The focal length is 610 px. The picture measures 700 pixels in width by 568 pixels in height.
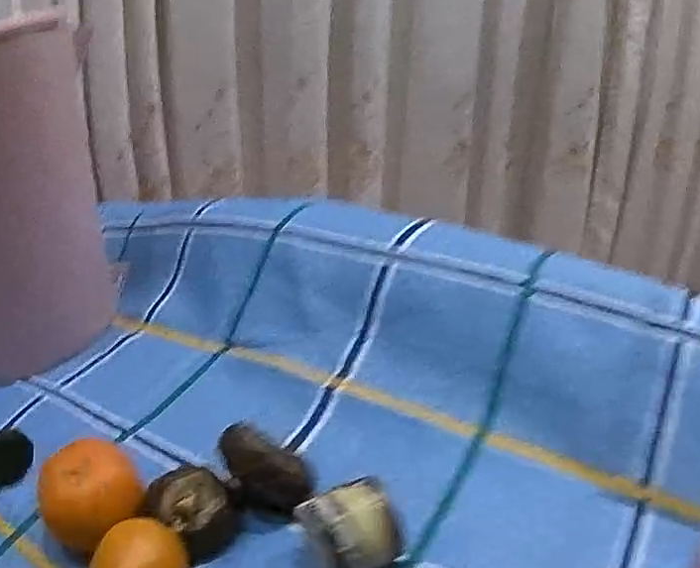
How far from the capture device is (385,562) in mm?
196

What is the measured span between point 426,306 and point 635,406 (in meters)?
0.11

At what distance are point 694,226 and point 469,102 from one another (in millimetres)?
907

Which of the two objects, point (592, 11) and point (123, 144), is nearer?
point (123, 144)

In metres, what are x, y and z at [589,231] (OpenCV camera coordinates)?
(0.549, -0.142, 1.355)

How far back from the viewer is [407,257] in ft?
1.06

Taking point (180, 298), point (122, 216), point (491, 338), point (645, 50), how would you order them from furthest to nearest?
point (645, 50), point (122, 216), point (180, 298), point (491, 338)

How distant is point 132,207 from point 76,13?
0.50 metres

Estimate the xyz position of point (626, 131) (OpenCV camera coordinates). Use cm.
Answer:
(60.6, -38.3, 127.6)

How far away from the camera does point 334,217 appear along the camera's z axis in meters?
0.37

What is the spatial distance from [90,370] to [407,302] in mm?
189

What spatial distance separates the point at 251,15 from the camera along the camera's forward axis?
0.94 metres

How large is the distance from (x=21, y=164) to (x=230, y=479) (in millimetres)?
217

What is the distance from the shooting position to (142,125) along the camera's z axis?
0.89 m

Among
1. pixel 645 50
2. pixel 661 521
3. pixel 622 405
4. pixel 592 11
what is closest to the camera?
pixel 661 521

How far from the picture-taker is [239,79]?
962 mm

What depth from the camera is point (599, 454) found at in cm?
23.9

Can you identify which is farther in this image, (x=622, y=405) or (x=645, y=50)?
(x=645, y=50)

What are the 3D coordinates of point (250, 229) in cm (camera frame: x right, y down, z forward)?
(-6.2, -3.5, 37.7)

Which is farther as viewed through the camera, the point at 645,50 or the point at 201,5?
the point at 645,50

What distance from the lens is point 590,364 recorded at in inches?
10.18

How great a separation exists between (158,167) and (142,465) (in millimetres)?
754

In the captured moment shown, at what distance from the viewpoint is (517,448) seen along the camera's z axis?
25.3 centimetres
